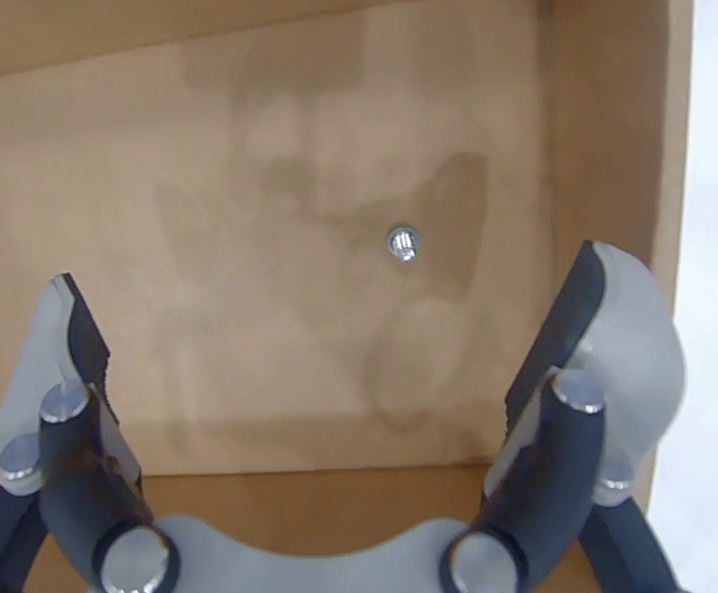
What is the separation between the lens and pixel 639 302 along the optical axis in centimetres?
9.6

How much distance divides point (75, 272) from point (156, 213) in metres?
0.049

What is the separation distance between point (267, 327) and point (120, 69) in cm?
12.0

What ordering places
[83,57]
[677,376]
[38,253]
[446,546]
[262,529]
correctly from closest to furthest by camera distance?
[446,546] < [677,376] < [83,57] < [38,253] < [262,529]

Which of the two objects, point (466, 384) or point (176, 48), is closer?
point (176, 48)

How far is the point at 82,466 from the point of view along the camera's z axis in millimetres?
73

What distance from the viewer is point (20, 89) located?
16.2cm

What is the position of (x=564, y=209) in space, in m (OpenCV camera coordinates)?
(0.075, -0.032, 0.177)

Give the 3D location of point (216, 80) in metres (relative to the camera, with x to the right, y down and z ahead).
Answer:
(-0.051, -0.081, 0.165)

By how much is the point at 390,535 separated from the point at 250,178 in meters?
0.157

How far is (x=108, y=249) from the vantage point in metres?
0.190

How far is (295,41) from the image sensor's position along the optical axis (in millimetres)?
160

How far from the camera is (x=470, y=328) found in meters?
0.206

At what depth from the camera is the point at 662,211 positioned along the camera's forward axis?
12.3 cm

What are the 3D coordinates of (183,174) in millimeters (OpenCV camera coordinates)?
(-68, -48, 178)

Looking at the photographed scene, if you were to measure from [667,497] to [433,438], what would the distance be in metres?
0.122

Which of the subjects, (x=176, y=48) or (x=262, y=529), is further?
(x=262, y=529)

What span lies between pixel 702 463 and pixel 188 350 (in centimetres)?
24.6

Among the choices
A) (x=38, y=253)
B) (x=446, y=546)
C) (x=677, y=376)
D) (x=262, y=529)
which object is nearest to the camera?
(x=446, y=546)

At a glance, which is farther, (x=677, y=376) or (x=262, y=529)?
(x=262, y=529)

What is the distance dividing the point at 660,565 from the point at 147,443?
213 millimetres

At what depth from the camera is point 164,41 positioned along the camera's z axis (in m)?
0.158

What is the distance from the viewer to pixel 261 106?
0.169 metres
